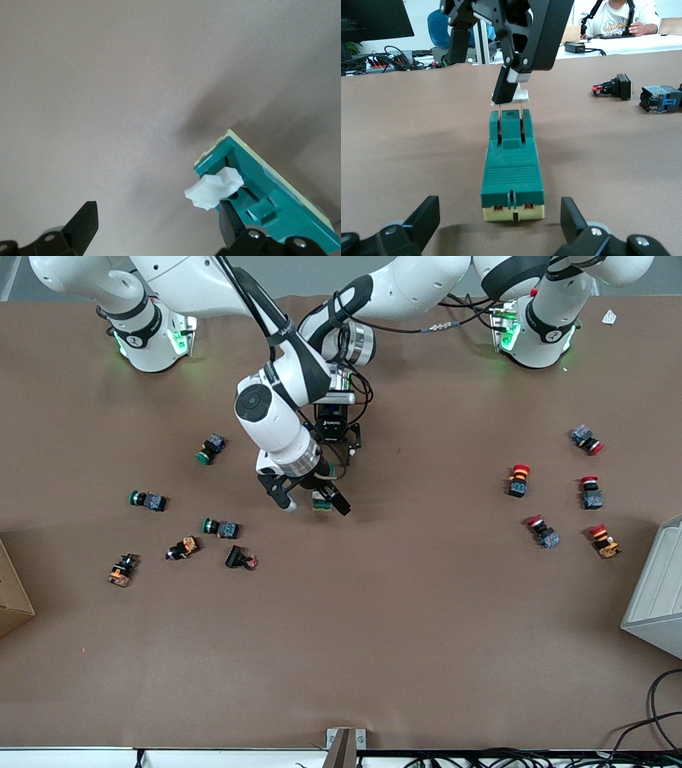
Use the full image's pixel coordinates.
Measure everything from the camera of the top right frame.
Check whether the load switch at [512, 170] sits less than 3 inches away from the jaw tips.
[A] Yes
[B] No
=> A
